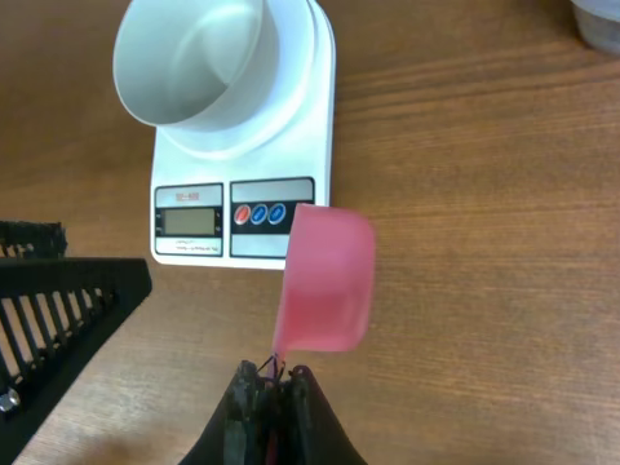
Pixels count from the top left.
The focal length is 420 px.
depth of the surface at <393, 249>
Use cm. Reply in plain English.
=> By my estimate, the surface at <393, 249> is 27.7 cm from the camera.
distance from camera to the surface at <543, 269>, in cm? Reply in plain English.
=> From where the picture was taken, the surface at <543, 269> is about 24.3 cm away.
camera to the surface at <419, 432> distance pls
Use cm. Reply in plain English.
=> The surface at <419, 432> has a depth from the camera of 25.6 cm.
